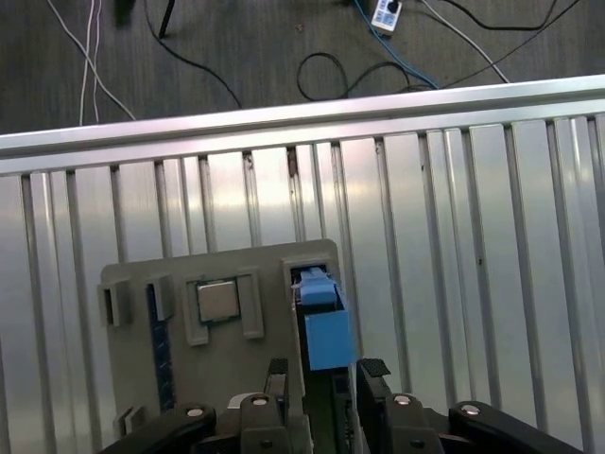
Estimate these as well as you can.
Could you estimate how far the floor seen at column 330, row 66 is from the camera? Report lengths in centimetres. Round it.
120 cm, roughly.

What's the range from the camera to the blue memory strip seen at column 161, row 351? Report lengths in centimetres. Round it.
It's 31 cm away.

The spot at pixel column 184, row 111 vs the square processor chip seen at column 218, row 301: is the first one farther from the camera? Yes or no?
yes

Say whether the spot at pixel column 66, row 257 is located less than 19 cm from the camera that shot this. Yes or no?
no

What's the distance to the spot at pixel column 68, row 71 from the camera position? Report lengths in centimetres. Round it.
I'd say 119 cm.

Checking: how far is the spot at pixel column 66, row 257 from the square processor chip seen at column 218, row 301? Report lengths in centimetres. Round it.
Somewhere around 15 cm.

